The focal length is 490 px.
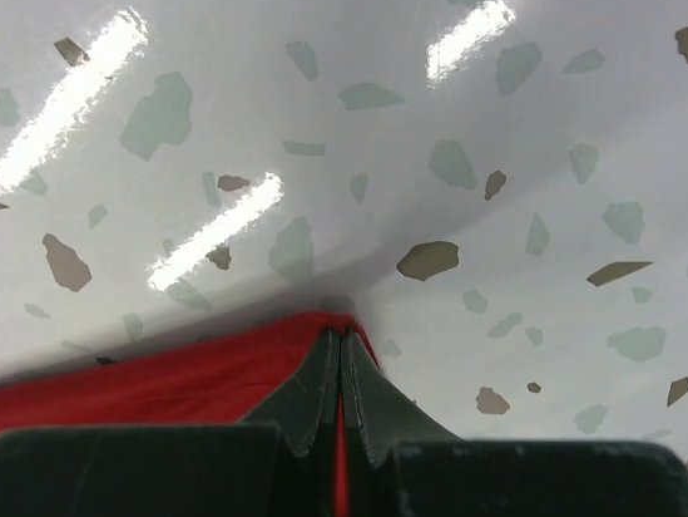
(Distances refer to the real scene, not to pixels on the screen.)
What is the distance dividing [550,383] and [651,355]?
0.120 ft

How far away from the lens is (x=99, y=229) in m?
0.15

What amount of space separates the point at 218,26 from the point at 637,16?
0.300ft

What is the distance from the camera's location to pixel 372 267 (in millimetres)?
153

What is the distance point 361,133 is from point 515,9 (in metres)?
0.04

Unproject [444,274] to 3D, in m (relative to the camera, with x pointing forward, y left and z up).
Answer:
(0.154, -0.031, -0.005)

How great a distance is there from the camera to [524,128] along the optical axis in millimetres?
124

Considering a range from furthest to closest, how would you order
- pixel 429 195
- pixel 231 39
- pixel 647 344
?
pixel 647 344 > pixel 429 195 > pixel 231 39

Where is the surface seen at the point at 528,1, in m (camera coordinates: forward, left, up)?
(0.107, -0.039, 0.055)

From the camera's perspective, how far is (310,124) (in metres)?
0.12

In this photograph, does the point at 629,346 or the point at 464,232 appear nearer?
the point at 464,232

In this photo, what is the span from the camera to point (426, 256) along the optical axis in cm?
15.0

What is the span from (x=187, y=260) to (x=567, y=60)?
0.12 metres

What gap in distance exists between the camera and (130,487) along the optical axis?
0.03 meters

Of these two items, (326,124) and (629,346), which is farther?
(629,346)

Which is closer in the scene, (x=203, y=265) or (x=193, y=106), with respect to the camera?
(x=193, y=106)

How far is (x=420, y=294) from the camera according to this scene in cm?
16.0

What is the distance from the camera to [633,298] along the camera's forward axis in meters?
0.16

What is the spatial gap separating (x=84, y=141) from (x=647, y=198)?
0.15 metres

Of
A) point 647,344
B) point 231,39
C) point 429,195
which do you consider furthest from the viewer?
point 647,344

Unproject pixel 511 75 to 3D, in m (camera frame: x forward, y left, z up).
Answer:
(0.116, -0.039, 0.043)

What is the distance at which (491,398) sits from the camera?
0.20 meters

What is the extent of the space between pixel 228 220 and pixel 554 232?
95 millimetres
